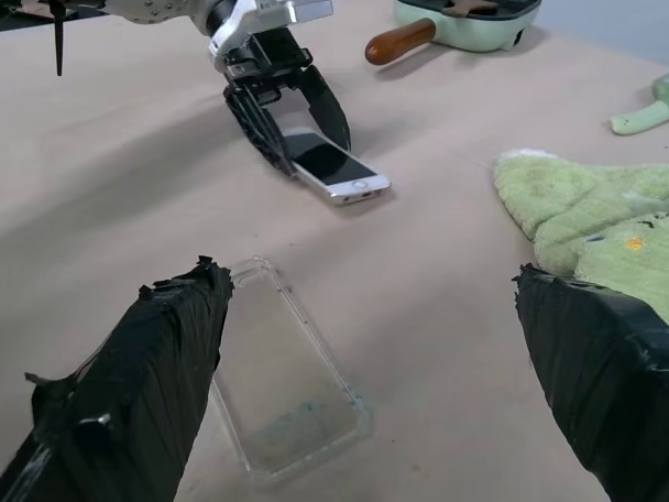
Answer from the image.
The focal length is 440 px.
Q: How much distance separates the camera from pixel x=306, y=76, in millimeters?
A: 355 millimeters
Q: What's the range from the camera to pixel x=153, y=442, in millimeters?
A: 62 millimeters
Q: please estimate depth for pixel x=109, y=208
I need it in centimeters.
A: 31 centimeters
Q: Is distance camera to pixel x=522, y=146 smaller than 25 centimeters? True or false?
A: False
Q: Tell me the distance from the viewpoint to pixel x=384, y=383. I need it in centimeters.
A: 22 centimeters
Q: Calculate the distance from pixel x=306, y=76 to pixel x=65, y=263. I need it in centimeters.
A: 23 centimeters
